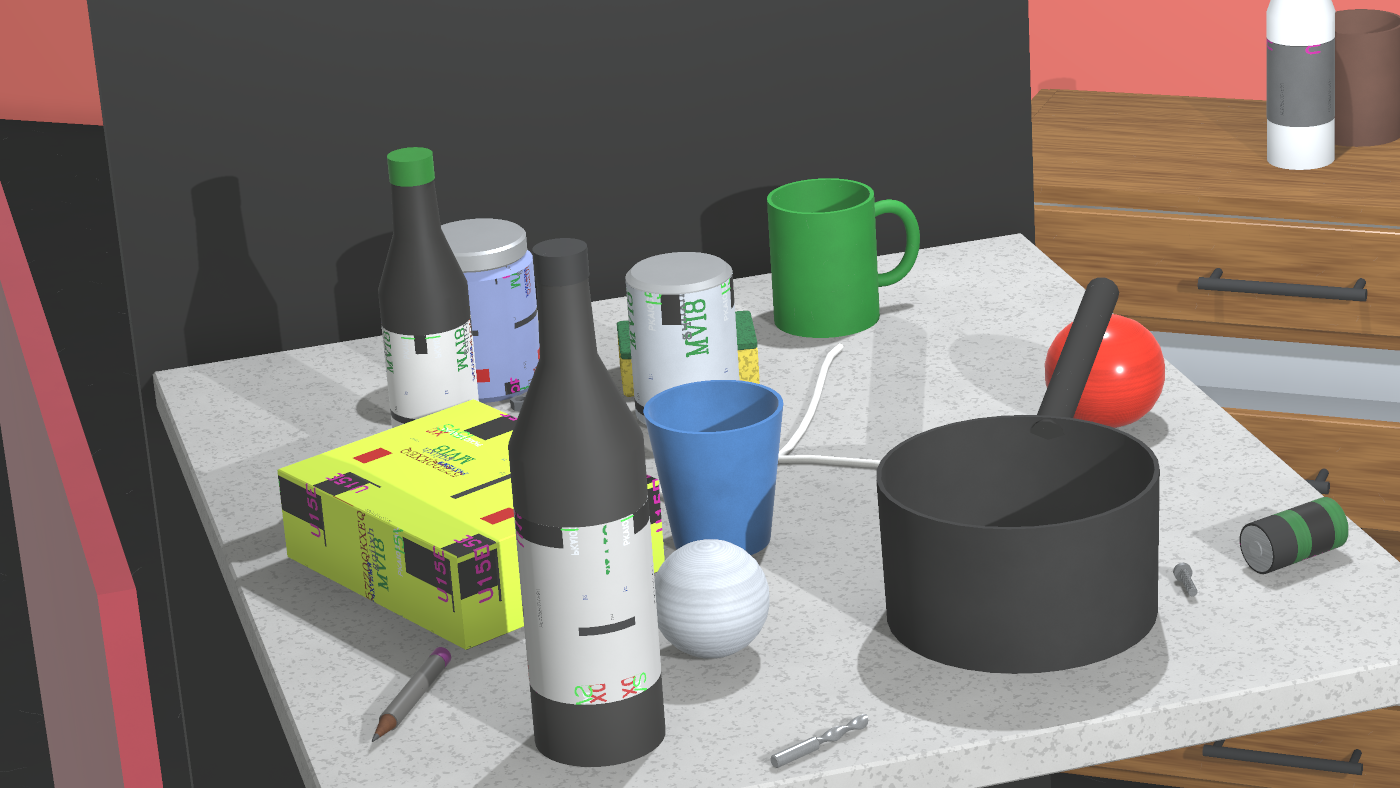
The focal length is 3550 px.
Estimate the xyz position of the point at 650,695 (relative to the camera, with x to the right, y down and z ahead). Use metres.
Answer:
(-0.028, 0.172, 2.023)

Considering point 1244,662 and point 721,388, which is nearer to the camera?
point 1244,662

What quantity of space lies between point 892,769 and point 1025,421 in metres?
0.30

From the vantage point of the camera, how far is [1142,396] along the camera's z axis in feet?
7.84

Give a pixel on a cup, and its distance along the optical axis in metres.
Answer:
(717, 459), 2.228 metres

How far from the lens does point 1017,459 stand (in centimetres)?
222.0

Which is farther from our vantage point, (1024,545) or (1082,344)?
(1082,344)

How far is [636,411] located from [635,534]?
504 mm

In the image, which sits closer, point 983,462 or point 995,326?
point 983,462

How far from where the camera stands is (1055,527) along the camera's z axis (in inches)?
80.99

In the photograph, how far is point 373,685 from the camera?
7.001ft

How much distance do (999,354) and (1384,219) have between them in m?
0.64

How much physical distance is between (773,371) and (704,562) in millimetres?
470

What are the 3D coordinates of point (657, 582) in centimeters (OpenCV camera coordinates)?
(-2.5, 11.3, 212.1)

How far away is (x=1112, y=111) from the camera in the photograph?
3356mm

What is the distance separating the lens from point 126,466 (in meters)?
4.24

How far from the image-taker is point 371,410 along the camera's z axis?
8.325ft

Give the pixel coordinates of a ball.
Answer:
[711, 598]

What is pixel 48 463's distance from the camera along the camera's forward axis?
207.6 cm
